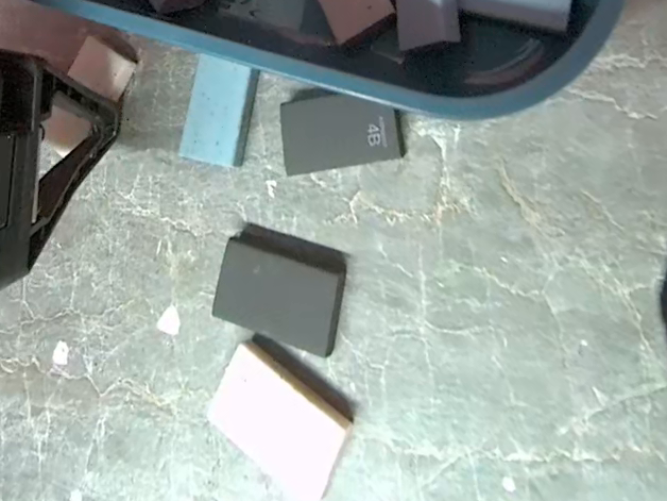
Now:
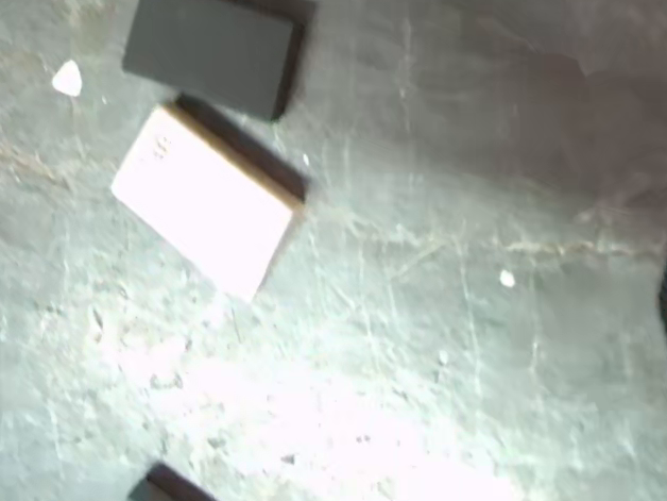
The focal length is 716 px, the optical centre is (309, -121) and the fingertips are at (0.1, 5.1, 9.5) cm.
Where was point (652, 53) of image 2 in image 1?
[601, 295]
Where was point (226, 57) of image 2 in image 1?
[289, 303]
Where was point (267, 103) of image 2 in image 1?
[321, 340]
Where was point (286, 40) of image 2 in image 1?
[333, 289]
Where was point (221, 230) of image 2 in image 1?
[291, 447]
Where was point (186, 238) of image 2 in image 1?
[264, 455]
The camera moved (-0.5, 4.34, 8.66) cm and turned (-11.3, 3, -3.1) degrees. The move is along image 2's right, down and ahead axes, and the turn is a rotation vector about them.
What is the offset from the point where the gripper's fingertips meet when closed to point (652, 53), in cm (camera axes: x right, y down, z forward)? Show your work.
In image 1: (601, 295)
Lens distortion: small
With the camera's turn undone = (601, 295) rotated by (11.3, -3, 3.1) degrees = (518, 130)
Parallax in x = 518 − 652 = -134 px
Pixels from centre = 518 − 309 = 209 px
Depth = (focal length × move right − pixels from centre × move ahead) ÷ parallax = (716 × (-0.5) − 209 × 8.66) ÷ (-134) = (-358 − 1809.94) ÷ (-134) = -2167.94 ÷ (-134) = 16.2 cm
Right of the camera ≈ 7.8 cm
Down from the camera ≈ 3.7 cm
Offset = (right, down, depth) − fingertips = (7.8, 3.7, 16.2) − (0.1, 5.1, 9.5) = (7.7, -1.4, 6.7) cm
Would the fingertips close on that exact spot? no
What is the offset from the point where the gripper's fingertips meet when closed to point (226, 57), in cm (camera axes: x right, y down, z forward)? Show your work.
In image 1: (289, 303)
Lens distortion: small, but non-square pixels can throw off triangulation
Depth by eye ≈ 18.5 cm
Right of the camera ≈ -2.1 cm
Down from the camera ≈ 4.3 cm
Offset = (right, down, depth) − fingertips = (-2.1, 4.3, 18.5) − (0.1, 5.1, 9.5) = (-2.2, -0.8, 9.0) cm
Would the fingertips close on that exact spot? no
